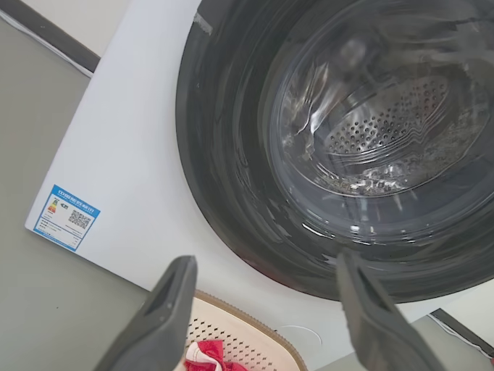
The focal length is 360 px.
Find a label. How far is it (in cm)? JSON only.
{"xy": [67, 217], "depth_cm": 55.2}
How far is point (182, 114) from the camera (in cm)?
40.5
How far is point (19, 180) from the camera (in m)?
0.628
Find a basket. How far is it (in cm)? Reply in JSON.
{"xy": [258, 348], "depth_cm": 60.9}
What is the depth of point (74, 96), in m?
0.843
